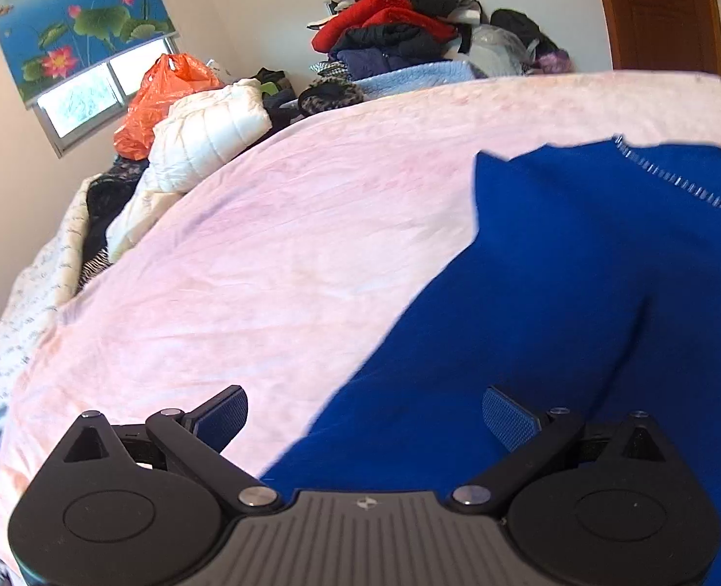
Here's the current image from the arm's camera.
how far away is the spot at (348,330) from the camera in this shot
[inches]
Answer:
It's roughly 9 in from the lens.
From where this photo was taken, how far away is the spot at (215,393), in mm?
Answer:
It's 227 mm away.
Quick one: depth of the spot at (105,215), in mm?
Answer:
Maybe 757 mm.
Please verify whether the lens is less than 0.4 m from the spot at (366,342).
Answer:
yes
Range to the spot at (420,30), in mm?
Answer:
Looks like 1361 mm.
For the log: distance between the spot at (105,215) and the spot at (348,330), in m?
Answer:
I get 0.87 m.
